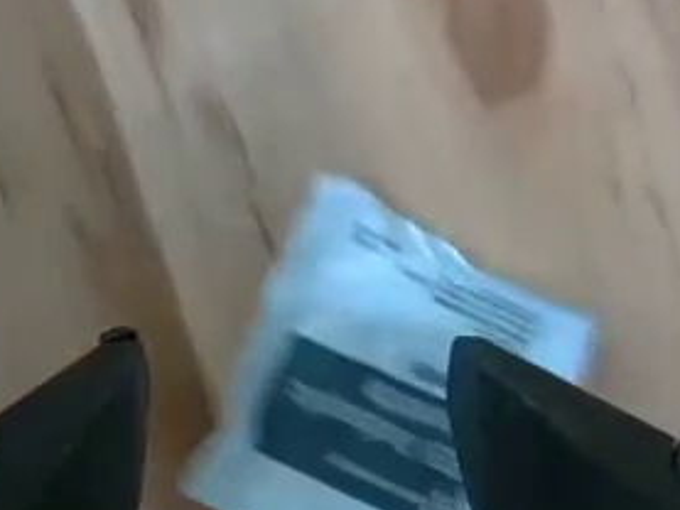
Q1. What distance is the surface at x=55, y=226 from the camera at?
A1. 4.9 inches.

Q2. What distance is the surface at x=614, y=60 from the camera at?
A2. 5.3 inches.

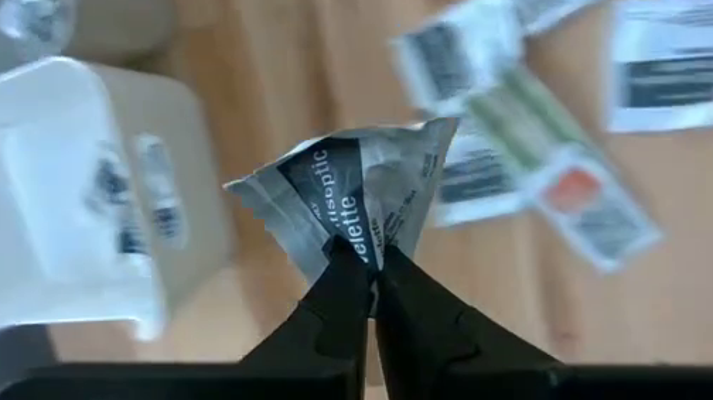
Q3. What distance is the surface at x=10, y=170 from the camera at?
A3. 12.6 inches.

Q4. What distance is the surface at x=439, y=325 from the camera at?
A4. 2.7 inches.

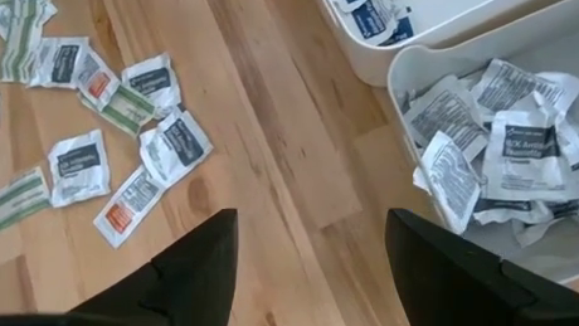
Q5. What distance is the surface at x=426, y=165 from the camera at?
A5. 9.2 inches.

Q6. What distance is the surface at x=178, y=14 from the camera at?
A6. 13.7 inches.

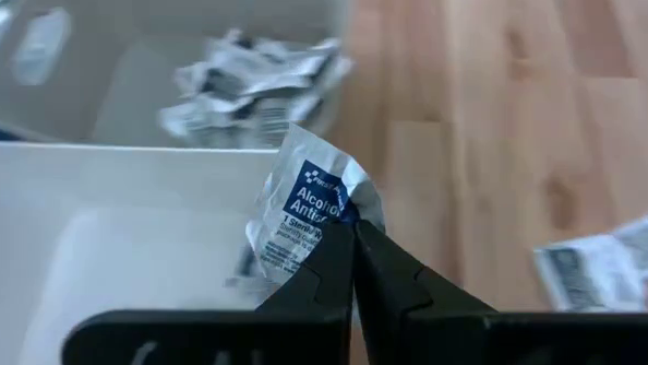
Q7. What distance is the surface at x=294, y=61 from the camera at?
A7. 9.2 inches.

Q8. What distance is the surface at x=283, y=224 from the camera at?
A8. 4.3 inches.

